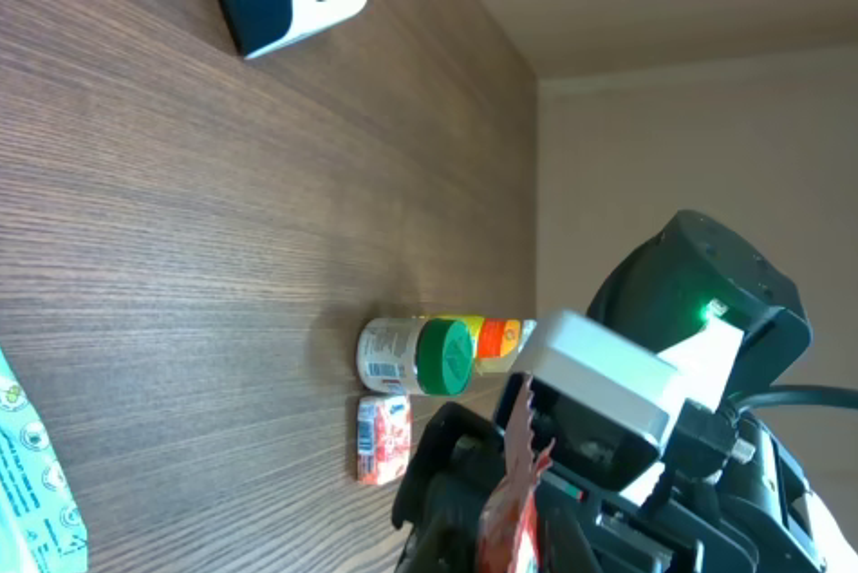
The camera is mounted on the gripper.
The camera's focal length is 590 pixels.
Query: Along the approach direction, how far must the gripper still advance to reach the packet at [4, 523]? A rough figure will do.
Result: About 4 in, forward only.
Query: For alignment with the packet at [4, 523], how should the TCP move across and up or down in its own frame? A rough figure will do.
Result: Move the gripper 8 in to the left and 4 in down.
